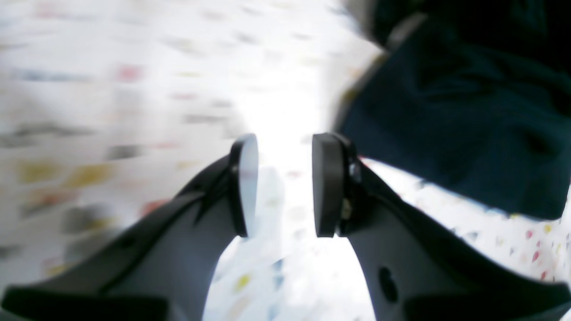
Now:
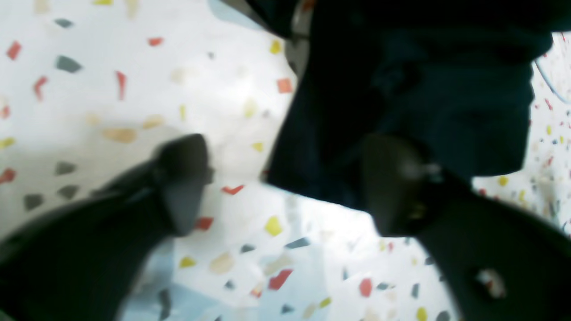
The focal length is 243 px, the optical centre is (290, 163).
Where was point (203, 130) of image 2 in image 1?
[332, 94]
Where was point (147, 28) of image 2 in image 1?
[315, 13]
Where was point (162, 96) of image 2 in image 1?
[312, 60]
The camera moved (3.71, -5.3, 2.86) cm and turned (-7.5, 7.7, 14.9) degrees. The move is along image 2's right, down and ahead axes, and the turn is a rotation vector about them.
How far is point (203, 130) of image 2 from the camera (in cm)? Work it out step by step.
Same point in image 1: (332, 94)
Lens distortion: small
With the camera's turn undone = (332, 94) rotated by (7.5, -7.7, -14.9) degrees = (276, 55)
Disparity in y = 55 - 130 = -75 px
Pixels from centre = 55 - 163 = -108 px
Depth = (focal length * move down - pixels from centre * move ahead) / disparity = (243 * (-5.3) - (-108) * 2.86) / (-75) = (-1287.9 - (-308.88)) / (-75) = -979.02 / (-75) = 13.1 cm
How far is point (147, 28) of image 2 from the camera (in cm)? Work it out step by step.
Same point in image 1: (315, 13)
Lens distortion: small
With the camera's turn undone = (315, 13) rotated by (7.5, -7.7, -14.9) degrees = (235, -33)
Disparity in x = 235 - 147 = 88 px
Pixels from centre = 235 - 290 = -55 px
Depth = (focal length * move right - pixels from centre * move ahead) / disparity = (243 * 3.71 - (-55) * 2.86) / 88 = (901.53 - (-157.3)) / 88 = 1058.83 / 88 = 12.0 cm
